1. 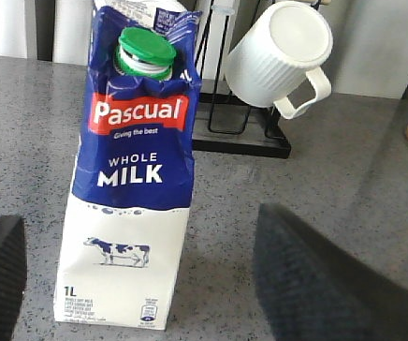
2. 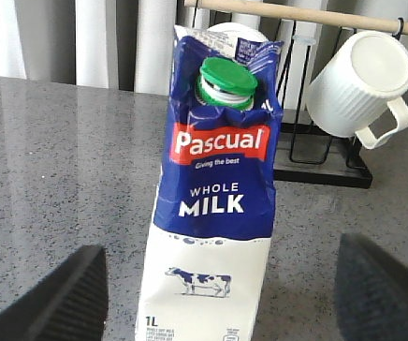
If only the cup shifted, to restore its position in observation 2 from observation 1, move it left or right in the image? right
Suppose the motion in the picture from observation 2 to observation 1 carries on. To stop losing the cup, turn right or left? left
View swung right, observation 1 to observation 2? no
